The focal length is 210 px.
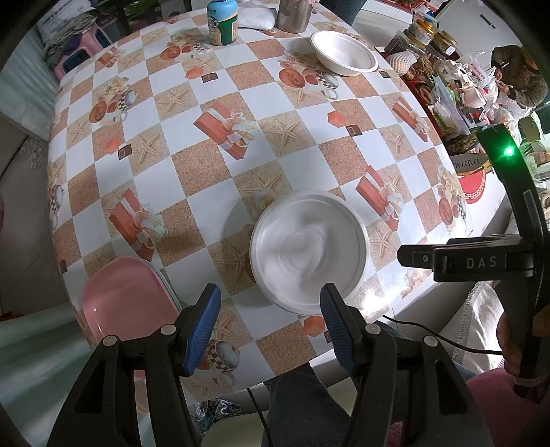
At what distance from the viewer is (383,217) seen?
10.71 inches

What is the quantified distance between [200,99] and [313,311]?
316 millimetres

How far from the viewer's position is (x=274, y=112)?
0.866 feet

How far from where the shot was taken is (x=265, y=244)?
0.211 meters

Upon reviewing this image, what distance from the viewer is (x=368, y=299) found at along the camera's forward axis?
0.848ft

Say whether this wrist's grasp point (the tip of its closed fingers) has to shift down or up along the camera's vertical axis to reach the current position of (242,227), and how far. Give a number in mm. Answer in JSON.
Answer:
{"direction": "up", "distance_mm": 43}

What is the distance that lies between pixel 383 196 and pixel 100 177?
0.414 meters

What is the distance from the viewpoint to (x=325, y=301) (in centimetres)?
10.6

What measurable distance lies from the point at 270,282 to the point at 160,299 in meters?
0.125

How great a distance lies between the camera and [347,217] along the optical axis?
223mm

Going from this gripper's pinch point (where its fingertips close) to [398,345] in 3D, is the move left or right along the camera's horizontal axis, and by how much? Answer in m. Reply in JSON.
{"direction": "right", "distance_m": 0.050}

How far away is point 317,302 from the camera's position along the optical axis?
0.709ft

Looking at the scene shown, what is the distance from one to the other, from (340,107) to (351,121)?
2.9 centimetres

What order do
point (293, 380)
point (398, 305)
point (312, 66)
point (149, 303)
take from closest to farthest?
point (149, 303)
point (312, 66)
point (293, 380)
point (398, 305)

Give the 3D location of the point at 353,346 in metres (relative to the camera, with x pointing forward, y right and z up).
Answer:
(0.065, 0.030, -0.041)

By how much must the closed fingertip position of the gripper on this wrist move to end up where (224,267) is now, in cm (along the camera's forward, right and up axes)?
(11.0, -5.2, -0.4)

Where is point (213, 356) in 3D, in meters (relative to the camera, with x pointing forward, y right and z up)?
(0.229, -0.071, -0.155)

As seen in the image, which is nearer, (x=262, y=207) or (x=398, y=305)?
(x=262, y=207)

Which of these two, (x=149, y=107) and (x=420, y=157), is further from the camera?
(x=420, y=157)

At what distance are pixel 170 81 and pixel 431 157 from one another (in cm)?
47.6

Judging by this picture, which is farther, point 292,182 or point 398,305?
point 398,305

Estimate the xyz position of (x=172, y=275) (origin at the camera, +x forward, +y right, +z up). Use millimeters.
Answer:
(233, -117, -50)

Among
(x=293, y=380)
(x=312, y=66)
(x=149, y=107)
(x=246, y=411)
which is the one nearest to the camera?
(x=149, y=107)

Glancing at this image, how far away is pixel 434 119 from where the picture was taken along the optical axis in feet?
1.612

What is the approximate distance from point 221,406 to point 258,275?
795mm

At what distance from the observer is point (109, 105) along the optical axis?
232mm

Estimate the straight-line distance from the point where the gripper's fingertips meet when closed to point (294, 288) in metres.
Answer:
0.110
